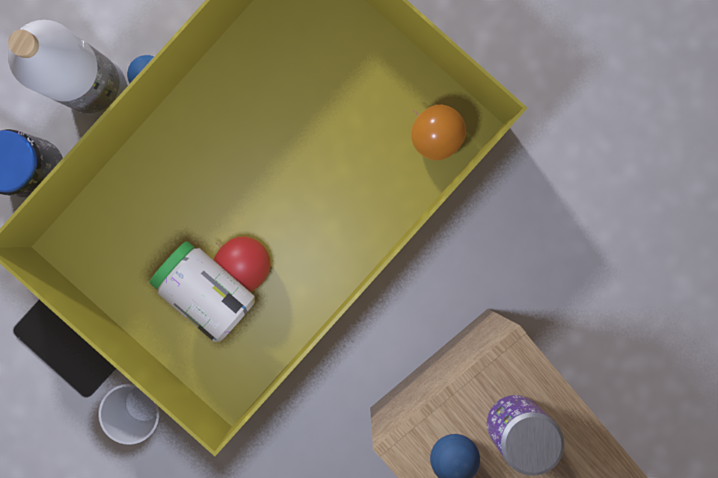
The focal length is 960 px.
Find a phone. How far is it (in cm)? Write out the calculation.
Pixel: (63, 349)
Opposite edges: (24, 315), (102, 384)
Span in pixels = sqrt((102 - 24)^2 + (384 - 315)^2) = 104 px
Real span ≈ 15.1 cm
Depth = focal length * real span / span in pixels = 960 * 15.1 / 104 = 139.4 cm
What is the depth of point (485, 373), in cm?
112.1
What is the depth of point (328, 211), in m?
1.399
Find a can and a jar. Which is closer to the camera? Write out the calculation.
Can: pixel (525, 435), depth ≈ 99.9 cm
Jar: pixel (202, 291), depth ≈ 125.4 cm
Depths: 99.9 < 125.4
Closer: can
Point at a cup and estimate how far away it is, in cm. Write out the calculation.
Pixel: (128, 414)
Opposite edges: (105, 396), (149, 435)
Span in pixels = sqrt((149 - 105)^2 + (435 - 396)^2) = 59 px
Real span ≈ 8.1 cm
Depth = focal length * real span / span in pixels = 960 * 8.1 / 59 = 131.8 cm
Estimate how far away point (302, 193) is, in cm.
139.9
